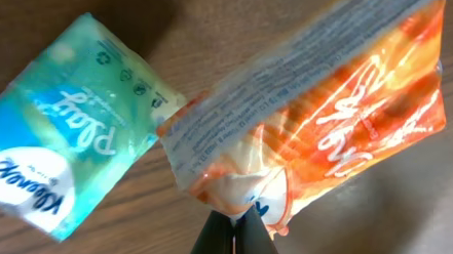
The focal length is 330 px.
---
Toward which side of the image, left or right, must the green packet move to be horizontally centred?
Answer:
Right.
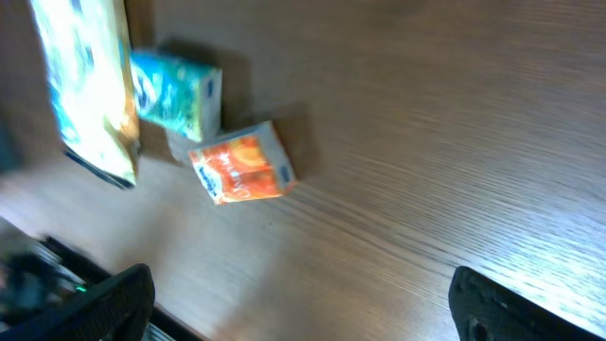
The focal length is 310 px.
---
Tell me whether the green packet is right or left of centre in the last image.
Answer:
Left.
